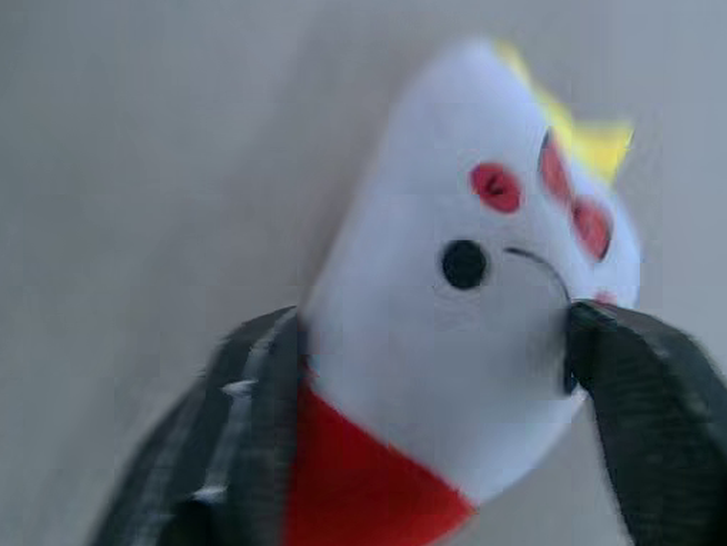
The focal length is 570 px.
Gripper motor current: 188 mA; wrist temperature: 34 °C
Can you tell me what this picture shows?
A blurry close-up shows a white toy with a simple face, red spots, a red lower part and a yellow piece on its edge, between two dark gripper fingers against a plain grey surface.

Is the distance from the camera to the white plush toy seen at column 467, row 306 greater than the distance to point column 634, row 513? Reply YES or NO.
YES.

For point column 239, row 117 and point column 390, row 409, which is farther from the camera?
Point column 239, row 117.

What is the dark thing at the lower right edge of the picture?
It is one of the robot gripper's fingers.

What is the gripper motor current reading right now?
188 mA

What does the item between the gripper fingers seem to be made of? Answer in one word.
Fabric

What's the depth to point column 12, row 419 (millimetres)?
Roughly 107 mm.

